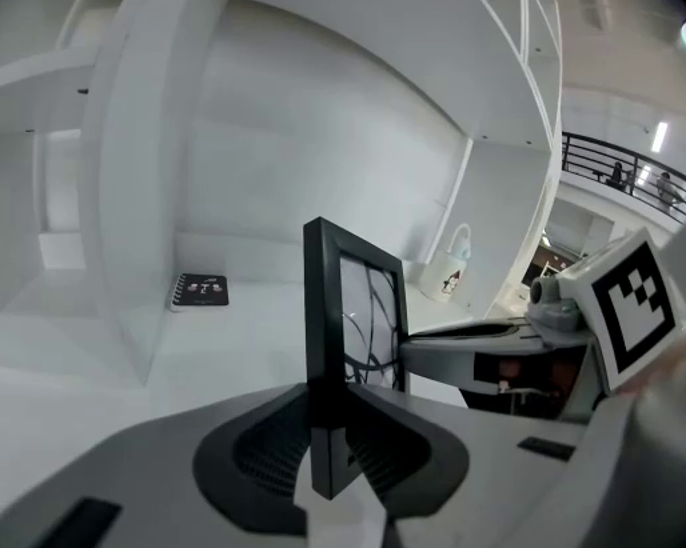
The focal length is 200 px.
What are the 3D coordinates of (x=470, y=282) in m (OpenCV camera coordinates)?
(0.371, 0.019, 0.543)

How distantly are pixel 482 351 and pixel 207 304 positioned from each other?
311 mm

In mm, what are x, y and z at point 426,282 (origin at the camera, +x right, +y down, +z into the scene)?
(236, 21, 555)

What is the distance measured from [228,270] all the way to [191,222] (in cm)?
11.0

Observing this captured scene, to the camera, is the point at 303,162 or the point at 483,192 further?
the point at 483,192

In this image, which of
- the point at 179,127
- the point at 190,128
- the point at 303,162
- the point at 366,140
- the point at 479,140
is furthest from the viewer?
the point at 479,140

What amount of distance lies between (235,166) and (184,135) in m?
0.096

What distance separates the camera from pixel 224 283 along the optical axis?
310 millimetres

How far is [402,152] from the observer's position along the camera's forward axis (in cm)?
44.7

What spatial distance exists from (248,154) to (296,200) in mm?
123

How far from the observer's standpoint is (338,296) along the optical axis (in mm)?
109

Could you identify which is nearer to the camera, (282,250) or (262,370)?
(262,370)

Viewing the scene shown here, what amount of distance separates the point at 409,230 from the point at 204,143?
0.529 meters

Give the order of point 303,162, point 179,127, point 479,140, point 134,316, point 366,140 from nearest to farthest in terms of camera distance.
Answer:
point 134,316 → point 179,127 → point 303,162 → point 366,140 → point 479,140

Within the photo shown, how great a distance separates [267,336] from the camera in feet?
0.801

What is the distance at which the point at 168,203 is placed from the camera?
0.211m

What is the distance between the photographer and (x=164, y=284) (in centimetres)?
21.7

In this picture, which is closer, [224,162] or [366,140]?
[224,162]

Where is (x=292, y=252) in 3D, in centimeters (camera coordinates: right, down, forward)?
(-9.9, -4.4, 39.4)

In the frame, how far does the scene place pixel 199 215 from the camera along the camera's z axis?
0.295 m

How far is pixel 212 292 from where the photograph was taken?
27.6 cm

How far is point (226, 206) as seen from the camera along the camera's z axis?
0.314 m

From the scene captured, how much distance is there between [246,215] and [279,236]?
3.07 inches
